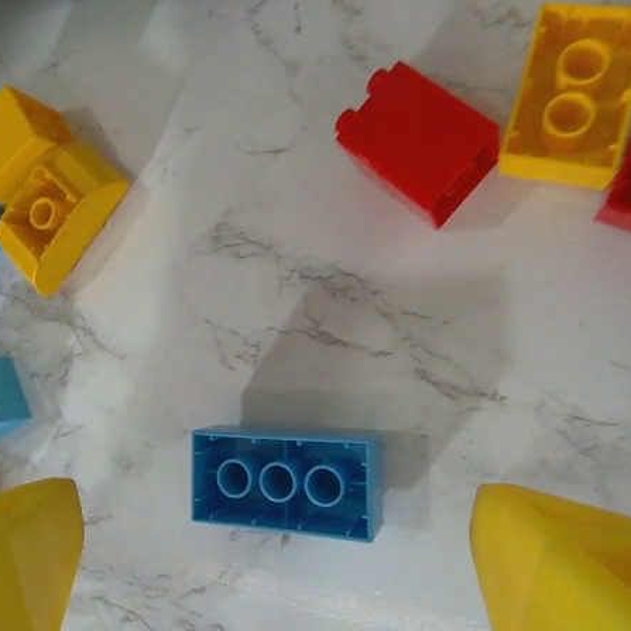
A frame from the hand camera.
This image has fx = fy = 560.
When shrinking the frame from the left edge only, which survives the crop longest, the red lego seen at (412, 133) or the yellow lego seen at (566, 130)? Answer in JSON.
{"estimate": "the yellow lego"}
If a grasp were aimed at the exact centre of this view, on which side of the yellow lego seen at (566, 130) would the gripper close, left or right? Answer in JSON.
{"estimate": "left"}
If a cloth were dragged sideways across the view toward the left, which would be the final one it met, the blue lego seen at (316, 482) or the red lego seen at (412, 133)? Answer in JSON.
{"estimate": "the blue lego"}
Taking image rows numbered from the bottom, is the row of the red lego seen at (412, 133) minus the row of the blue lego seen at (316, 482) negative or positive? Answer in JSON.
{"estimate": "positive"}
